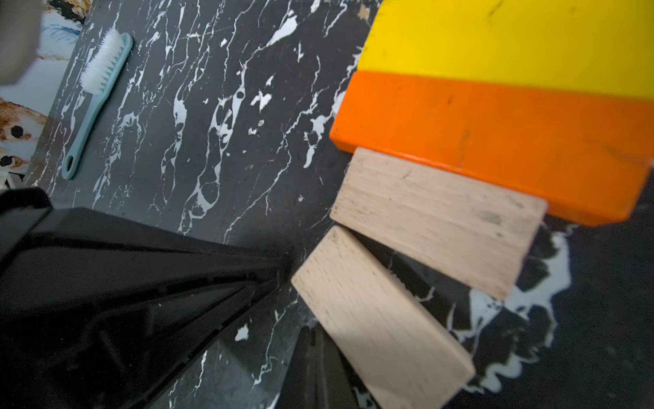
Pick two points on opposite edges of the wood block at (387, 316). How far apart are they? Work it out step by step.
Physical size: about 3.0 cm
Edge pixels: (346, 357), (410, 294)
Size in the image = sqrt((410 - 346)^2 + (357 - 294)^2) = 90 px
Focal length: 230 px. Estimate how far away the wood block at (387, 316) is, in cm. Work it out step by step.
Distance = focal length * physical size / size in the image = 230 * 3.0 / 90 = 7.7 cm
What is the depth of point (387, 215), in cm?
7.9
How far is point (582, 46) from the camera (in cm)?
6.2
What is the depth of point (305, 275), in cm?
8.9
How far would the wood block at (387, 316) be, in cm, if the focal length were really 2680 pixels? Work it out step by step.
Distance = focal length * physical size / size in the image = 2680 * 3.0 / 90 = 89.3 cm
